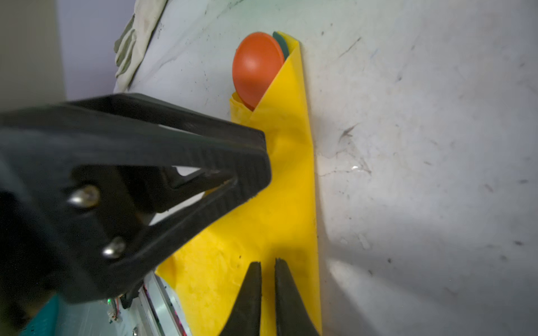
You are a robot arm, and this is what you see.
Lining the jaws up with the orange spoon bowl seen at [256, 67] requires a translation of 4 mm to the left and 84 mm up.
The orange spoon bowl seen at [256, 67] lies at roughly 118 mm from the camera.
